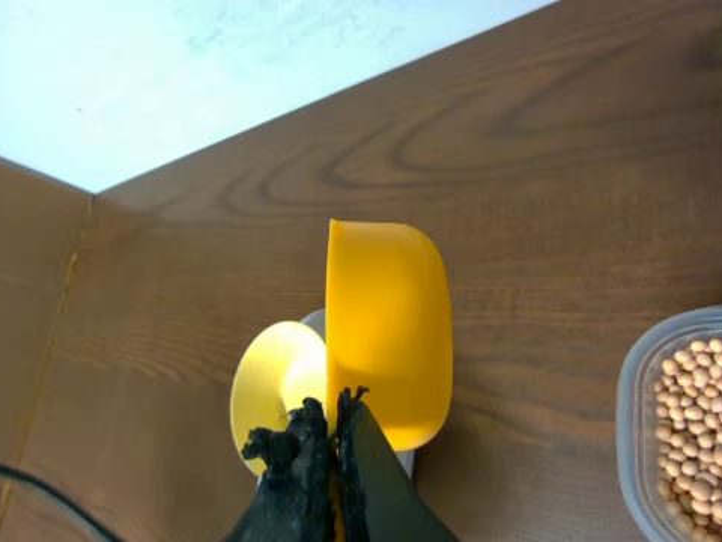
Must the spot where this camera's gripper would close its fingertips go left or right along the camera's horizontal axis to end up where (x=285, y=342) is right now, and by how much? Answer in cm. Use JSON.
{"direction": "left", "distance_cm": 5.4}

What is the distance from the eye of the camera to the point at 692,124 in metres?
0.327

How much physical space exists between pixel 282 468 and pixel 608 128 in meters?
0.364

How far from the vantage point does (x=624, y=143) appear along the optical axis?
1.145ft

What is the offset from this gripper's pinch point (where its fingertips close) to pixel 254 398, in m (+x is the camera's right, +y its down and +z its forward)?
(-0.082, 0.074, 0.316)

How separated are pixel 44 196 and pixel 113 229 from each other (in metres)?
0.190

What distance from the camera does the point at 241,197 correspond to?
0.629 m

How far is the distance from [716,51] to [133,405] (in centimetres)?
71.6

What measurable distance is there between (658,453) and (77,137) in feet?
2.751

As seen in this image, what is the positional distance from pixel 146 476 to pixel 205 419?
133mm

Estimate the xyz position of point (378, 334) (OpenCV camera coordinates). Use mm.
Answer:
(3, 14, 106)

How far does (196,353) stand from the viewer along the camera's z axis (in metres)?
0.596

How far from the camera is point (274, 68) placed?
1.722ft

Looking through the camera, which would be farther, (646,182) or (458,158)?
(458,158)

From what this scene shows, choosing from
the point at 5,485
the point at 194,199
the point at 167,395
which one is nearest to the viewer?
the point at 167,395

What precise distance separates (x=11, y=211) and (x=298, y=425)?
3.389 ft

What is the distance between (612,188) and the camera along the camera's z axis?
0.345 meters

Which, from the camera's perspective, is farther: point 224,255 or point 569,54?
point 224,255

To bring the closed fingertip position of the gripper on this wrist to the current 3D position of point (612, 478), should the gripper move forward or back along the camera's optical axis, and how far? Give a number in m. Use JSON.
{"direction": "forward", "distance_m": 0.204}

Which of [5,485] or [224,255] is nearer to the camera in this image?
[224,255]

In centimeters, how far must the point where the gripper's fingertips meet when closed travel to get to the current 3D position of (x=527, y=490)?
27.7

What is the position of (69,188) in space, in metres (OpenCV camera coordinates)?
(-0.603, -0.170, 0.957)

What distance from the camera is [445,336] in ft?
0.371

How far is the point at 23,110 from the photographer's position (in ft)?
2.235

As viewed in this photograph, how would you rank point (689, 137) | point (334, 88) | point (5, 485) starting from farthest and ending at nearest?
point (5, 485)
point (334, 88)
point (689, 137)

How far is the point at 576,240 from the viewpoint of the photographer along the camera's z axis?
0.350 m

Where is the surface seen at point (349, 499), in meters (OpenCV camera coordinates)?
(-0.002, 0.031, 0.066)
